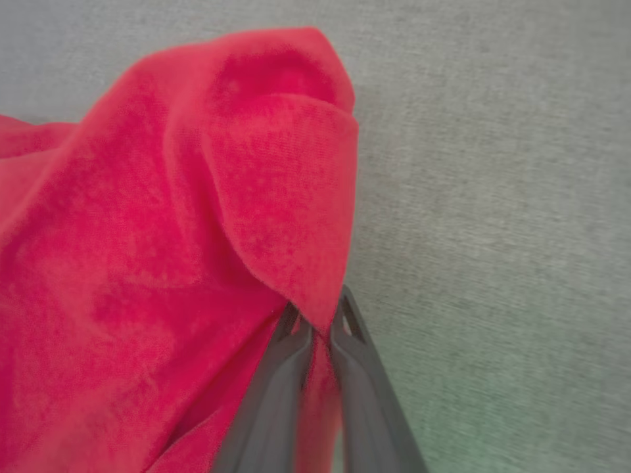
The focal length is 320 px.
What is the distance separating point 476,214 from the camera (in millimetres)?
122

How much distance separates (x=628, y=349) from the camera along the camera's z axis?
107 millimetres

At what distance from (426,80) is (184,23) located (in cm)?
13.1

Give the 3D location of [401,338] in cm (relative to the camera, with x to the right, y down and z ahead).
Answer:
(3.2, 3.8, 12.0)

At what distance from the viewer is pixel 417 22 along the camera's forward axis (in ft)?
0.477

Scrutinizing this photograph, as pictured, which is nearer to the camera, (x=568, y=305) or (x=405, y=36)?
(x=568, y=305)

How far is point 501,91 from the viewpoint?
13.1cm

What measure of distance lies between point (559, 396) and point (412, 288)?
0.060 meters

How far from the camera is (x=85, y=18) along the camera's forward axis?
0.193 m

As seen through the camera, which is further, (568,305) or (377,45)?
(377,45)

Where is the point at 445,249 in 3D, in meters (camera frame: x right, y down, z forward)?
(0.049, 0.005, 0.122)

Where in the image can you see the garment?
[126, 263]

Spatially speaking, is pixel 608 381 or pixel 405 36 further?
pixel 405 36

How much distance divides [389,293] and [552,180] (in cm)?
7.4

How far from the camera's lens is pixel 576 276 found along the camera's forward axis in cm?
11.3

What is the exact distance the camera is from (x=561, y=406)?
10.8 centimetres

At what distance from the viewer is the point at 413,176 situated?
0.424 ft

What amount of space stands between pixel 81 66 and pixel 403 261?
0.680 feet
